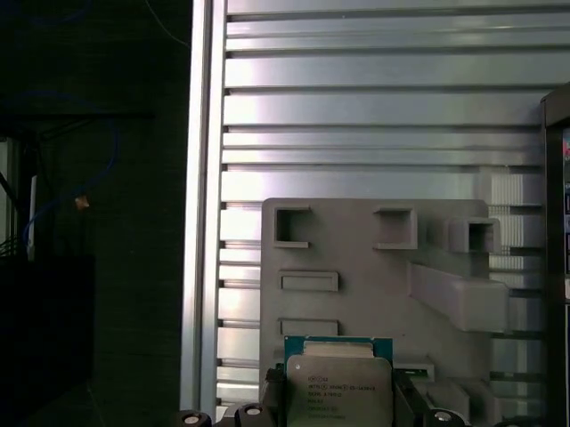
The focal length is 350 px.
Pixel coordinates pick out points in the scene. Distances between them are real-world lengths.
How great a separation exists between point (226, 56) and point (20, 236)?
3.393 ft

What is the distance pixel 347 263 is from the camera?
1.116 ft

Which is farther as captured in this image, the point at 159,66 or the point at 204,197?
the point at 159,66

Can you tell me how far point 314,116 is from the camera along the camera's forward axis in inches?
14.02

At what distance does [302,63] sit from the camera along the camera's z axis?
14.15 inches

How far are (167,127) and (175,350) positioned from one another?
2.514 feet

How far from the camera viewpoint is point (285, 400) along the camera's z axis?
0.394ft

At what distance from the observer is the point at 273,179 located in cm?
35.7

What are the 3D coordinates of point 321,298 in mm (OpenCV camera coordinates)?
(34, 78, 340)

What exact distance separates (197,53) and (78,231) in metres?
1.092

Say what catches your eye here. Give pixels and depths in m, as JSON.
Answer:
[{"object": "cpu", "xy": [337, 384], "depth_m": 0.120}, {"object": "grey plastic fixture", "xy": [373, 267], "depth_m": 0.338}]

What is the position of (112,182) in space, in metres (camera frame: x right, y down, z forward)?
(-0.606, -0.123, 1.228)

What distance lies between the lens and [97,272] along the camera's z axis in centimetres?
121.6

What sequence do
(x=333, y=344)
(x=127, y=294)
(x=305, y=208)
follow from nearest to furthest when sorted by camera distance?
(x=333, y=344)
(x=305, y=208)
(x=127, y=294)

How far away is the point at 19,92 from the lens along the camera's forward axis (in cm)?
127.7

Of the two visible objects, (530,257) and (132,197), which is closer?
(530,257)

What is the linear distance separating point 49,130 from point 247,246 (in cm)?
118.0

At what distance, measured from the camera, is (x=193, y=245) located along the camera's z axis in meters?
0.358
